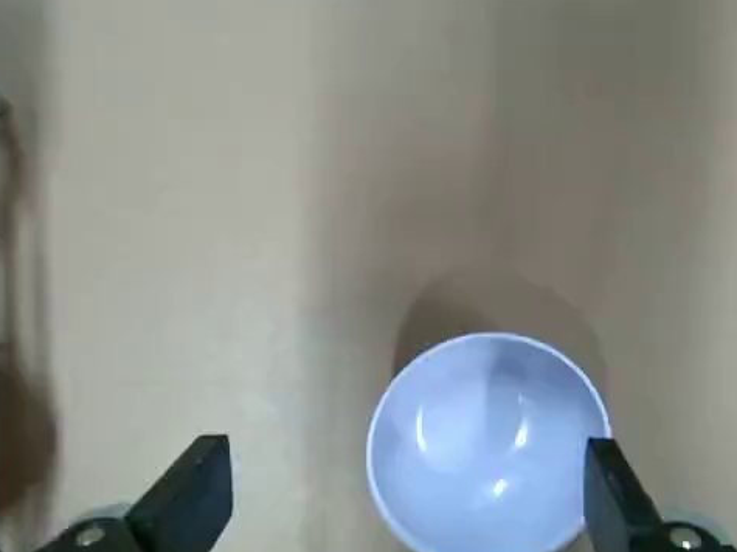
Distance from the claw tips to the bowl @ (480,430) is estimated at 230 millimetres.
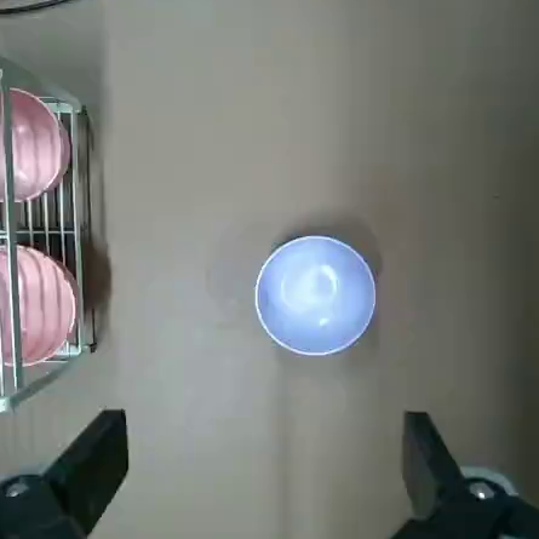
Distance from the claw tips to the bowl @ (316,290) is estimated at 420 millimetres.
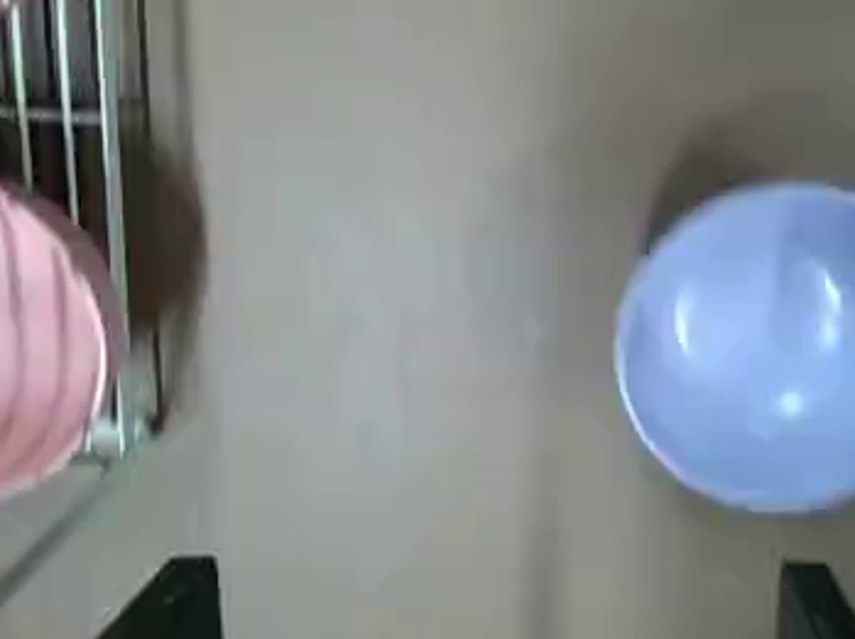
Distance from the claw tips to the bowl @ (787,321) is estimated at 286 millimetres.
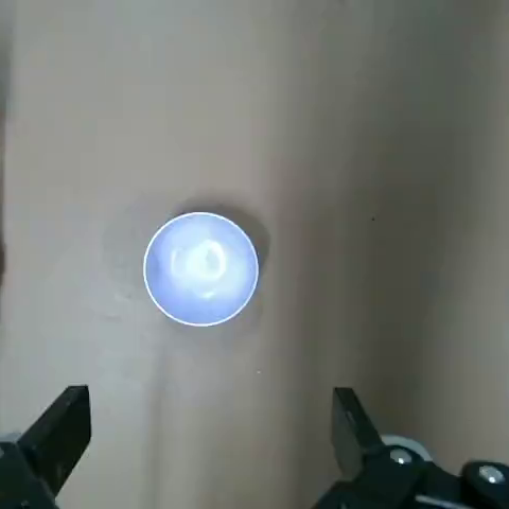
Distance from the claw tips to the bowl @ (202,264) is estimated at 381 millimetres.
